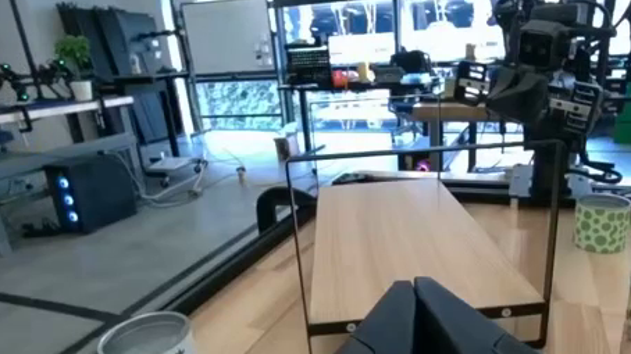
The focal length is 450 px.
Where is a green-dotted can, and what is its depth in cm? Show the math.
Position in the image: (603, 208)
Endpoints: (601, 253), (604, 195)
Apparent size = √((604 − 601)² + (253 − 195)²) = 58 px
Real size ≈ 7.5 cm
Distance = focal length × real size ÷ apparent size = 450 × 7.5 ÷ 58 = 58.2 cm
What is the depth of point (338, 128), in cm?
412.7
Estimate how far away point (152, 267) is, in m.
2.454
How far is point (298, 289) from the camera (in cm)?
51.1
